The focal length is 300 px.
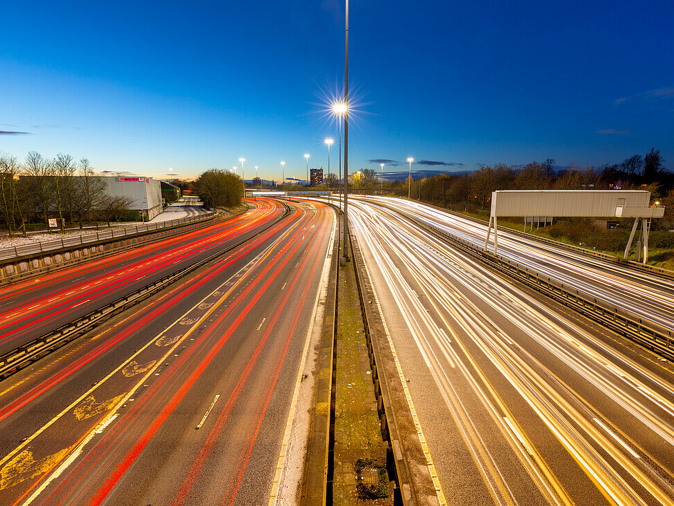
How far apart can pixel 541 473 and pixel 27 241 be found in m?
51.1

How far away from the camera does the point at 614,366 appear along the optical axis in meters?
11.5

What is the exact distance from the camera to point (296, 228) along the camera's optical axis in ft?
160

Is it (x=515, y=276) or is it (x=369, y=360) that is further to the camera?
(x=515, y=276)

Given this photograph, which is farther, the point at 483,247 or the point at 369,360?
the point at 483,247

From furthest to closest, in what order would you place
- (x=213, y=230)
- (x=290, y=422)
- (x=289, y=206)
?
1. (x=289, y=206)
2. (x=213, y=230)
3. (x=290, y=422)

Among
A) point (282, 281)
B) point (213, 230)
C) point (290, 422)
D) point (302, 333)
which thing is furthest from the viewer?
point (213, 230)

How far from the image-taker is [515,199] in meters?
29.0

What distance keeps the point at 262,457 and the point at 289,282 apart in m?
15.0

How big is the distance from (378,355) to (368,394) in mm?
2383

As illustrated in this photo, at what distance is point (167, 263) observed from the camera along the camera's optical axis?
94.3ft

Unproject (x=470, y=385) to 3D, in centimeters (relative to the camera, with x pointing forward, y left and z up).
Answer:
(1065, -480, -475)

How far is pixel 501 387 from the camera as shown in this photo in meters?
10.5

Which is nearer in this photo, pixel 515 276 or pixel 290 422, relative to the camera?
pixel 290 422

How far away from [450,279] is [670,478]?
16.5m

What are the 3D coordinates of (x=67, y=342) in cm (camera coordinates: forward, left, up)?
(1373, 1212, -402)

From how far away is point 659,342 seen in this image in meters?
12.6

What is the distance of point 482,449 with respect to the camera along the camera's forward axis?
7.96 m

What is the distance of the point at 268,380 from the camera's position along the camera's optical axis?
11.1 metres

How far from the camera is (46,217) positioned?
4755cm

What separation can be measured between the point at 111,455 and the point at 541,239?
46.4 metres

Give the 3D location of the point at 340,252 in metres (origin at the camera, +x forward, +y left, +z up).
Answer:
(31.81, -0.39, 0.05)

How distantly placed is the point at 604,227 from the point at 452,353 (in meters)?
49.2
